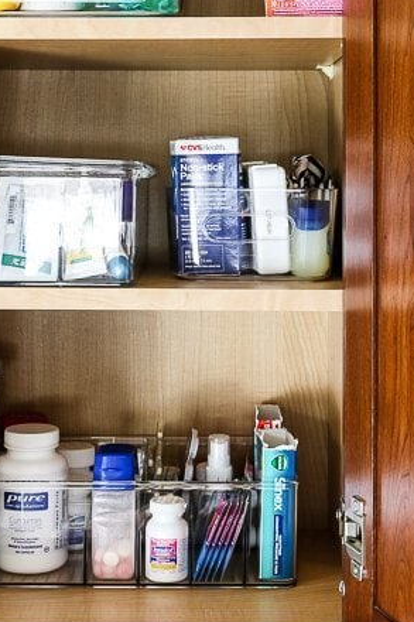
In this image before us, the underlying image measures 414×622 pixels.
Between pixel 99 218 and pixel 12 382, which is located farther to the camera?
pixel 12 382

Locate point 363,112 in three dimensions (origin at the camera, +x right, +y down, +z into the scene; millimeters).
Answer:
(110, -140, 722)

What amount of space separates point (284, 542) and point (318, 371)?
0.21 m

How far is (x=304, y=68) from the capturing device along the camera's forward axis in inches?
40.5

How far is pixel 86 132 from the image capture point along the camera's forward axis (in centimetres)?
103

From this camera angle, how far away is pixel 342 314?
0.82 meters

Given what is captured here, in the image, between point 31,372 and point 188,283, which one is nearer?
point 188,283

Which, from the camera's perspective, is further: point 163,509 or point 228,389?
point 228,389

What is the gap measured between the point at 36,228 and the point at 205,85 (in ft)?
0.96

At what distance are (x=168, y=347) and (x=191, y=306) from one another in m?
0.24

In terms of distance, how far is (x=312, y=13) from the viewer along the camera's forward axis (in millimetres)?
835

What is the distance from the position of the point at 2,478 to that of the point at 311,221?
1.16 ft

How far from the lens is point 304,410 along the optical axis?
1059 mm

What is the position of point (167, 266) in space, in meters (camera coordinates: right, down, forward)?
(-0.04, -0.05, 1.05)

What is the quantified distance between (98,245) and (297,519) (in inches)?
15.0

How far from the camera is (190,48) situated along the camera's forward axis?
85cm

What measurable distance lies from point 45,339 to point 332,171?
0.33 m

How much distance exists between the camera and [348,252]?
0.78 metres

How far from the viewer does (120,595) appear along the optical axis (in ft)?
2.93

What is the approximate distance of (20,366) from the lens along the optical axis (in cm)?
104

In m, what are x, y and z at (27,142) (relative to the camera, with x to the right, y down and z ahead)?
(-0.18, -0.17, 1.03)
